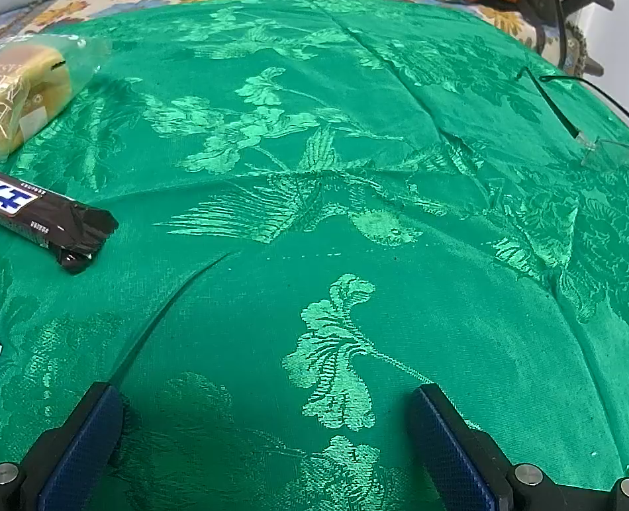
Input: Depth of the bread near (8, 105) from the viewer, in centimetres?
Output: Around 16.4 cm.
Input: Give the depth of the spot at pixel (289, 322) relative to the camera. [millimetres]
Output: Around 132 mm.
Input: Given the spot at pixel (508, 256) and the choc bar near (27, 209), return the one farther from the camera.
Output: The spot at pixel (508, 256).
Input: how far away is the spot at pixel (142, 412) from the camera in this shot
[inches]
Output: Around 4.2 in.
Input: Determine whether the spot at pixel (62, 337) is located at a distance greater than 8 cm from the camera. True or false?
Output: True.
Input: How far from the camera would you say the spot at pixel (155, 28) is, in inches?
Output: Around 12.7 in.
